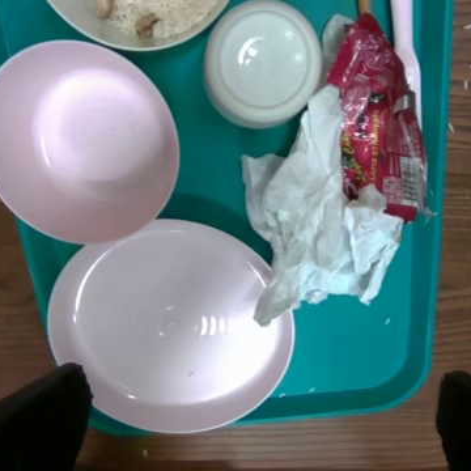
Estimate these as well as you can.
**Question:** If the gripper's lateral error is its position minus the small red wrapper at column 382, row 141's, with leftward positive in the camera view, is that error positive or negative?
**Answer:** positive

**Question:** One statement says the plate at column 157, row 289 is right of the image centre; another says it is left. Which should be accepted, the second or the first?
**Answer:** the second

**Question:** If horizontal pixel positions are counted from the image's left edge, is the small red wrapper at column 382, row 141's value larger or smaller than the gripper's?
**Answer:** larger

